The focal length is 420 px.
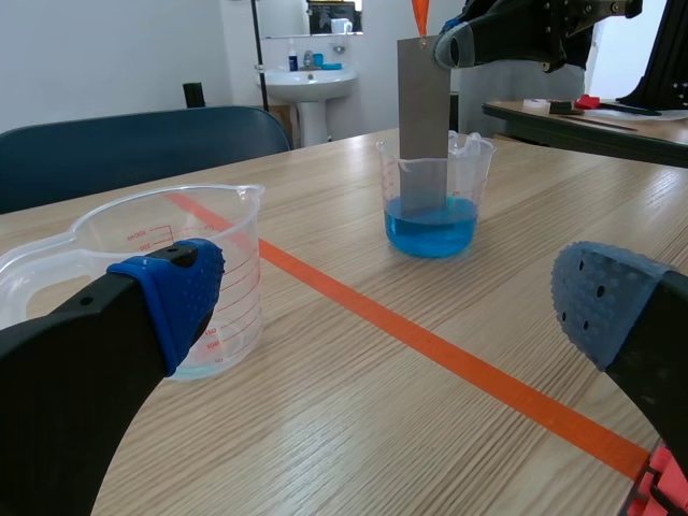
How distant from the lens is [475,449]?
0.619 ft

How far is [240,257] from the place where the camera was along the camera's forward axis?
207 mm

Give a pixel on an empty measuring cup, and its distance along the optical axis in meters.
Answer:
(239,304), 0.222 meters

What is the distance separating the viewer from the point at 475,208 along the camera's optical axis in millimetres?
341

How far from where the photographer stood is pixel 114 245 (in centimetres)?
22.9

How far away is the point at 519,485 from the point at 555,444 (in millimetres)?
30

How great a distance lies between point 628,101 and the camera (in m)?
0.979

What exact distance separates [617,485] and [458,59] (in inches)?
10.22

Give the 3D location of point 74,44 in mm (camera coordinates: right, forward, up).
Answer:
(-1189, 1821, 964)

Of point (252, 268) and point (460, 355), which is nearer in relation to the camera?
point (252, 268)

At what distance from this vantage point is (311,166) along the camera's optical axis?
628mm

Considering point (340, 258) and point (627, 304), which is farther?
point (340, 258)

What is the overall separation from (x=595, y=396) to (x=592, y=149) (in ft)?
2.231

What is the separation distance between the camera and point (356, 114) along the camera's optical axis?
256.8 cm

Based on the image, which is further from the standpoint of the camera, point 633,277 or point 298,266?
point 298,266

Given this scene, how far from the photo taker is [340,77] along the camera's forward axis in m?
2.299

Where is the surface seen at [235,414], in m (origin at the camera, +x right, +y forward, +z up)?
(-0.056, 0.210, -0.074)

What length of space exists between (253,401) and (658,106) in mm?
1085
